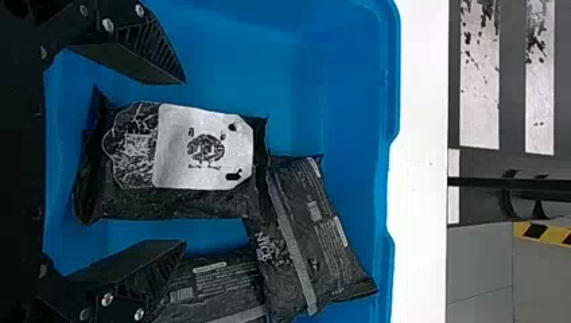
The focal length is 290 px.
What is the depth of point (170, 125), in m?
0.19
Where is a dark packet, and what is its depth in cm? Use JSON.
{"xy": [314, 273], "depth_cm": 21.5}
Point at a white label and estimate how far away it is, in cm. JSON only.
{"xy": [205, 140], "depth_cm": 20.0}
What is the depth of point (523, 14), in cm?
194.4
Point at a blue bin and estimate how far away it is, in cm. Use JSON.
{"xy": [292, 61], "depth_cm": 27.8}
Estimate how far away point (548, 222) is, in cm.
194.3
